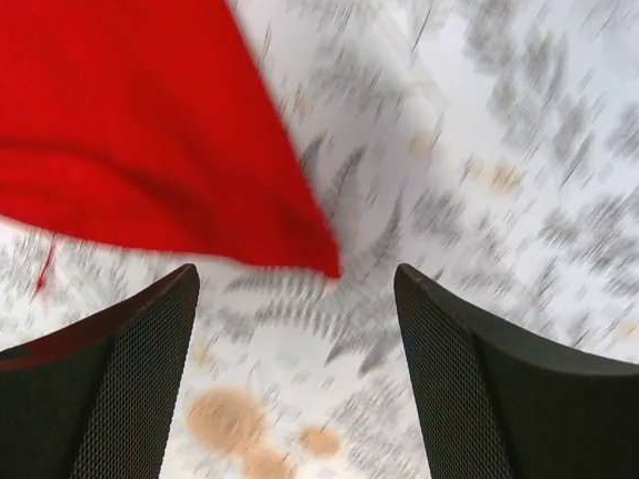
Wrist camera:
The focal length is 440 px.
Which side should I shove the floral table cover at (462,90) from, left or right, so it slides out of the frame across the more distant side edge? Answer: Right
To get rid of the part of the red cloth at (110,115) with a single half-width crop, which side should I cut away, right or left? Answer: Left
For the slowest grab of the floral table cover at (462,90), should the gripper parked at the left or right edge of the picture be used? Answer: Left
